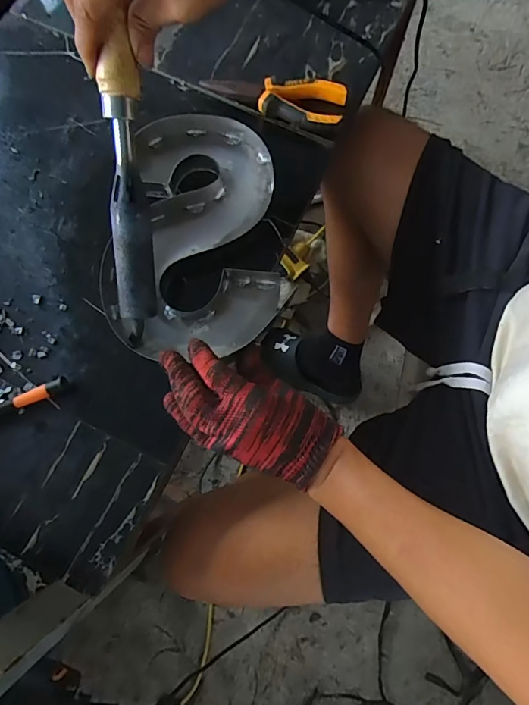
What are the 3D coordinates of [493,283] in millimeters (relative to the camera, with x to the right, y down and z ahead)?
(249, -74, 468)

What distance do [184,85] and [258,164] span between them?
0.127 meters

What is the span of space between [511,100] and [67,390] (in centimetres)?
135.1

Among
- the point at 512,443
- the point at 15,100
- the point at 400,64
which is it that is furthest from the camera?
the point at 400,64

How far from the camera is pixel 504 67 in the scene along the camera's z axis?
3.885ft

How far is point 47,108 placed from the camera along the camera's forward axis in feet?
1.540

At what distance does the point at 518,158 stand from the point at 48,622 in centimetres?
137.1

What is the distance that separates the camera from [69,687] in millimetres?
551

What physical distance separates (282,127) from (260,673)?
3.233ft

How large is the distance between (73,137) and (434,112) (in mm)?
1037

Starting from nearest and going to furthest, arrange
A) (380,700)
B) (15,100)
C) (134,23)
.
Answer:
(134,23) → (15,100) → (380,700)

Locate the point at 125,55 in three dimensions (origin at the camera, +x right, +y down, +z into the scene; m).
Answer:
(-0.100, -0.213, 0.309)

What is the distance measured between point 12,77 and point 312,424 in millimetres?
497

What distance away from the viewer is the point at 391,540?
0.343 m

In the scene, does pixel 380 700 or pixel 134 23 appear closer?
pixel 134 23

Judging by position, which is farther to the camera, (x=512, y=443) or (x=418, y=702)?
(x=418, y=702)

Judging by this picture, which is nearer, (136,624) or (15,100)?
(15,100)

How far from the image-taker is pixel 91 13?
277 mm

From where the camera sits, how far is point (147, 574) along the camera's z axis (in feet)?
3.022

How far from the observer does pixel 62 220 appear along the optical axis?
44.5cm

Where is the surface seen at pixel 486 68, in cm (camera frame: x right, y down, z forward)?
(60.9, -77.9, 118.5)

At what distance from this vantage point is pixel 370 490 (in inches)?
14.17

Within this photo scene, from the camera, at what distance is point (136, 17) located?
11.63 inches
